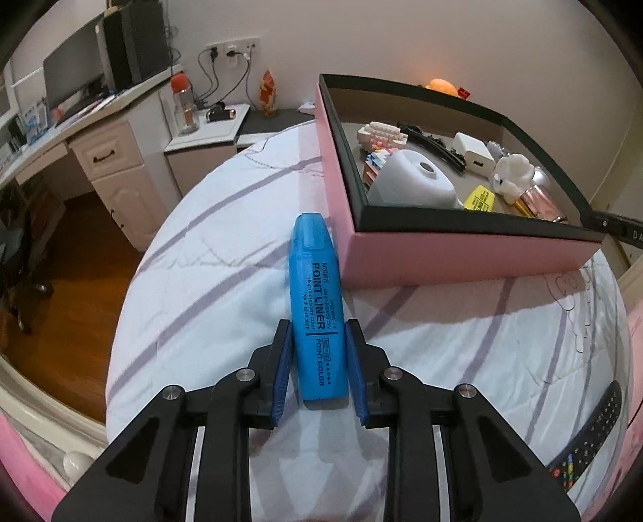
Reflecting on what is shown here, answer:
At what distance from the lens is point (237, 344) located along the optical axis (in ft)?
0.372

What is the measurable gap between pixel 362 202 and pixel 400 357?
0.254 ft

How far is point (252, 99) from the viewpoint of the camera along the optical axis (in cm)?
96.7

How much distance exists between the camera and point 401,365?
11.0cm

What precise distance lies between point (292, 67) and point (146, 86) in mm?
632

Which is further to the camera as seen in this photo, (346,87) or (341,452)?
(346,87)

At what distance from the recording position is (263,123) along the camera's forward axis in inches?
36.08

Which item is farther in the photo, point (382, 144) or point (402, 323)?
point (382, 144)

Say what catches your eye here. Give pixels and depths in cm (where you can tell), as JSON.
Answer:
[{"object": "blue highlighter", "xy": [316, 297], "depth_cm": 11.2}, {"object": "black remote control", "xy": [587, 434]}, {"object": "bed", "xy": [209, 257], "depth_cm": 14.2}]

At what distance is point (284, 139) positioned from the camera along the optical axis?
0.751 feet

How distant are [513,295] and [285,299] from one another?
0.518 feet

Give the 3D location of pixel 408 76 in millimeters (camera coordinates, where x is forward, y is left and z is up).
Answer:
(882, -454, 905)

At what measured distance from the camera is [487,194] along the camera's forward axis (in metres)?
0.173

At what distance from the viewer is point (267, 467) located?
0.261 feet

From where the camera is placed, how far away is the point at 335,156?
0.127 metres

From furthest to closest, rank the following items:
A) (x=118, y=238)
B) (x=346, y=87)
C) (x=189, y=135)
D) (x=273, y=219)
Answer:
(x=118, y=238)
(x=189, y=135)
(x=346, y=87)
(x=273, y=219)

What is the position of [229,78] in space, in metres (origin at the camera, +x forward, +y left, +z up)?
(0.848, 0.390, 0.844)

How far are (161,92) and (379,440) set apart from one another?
3.639 feet
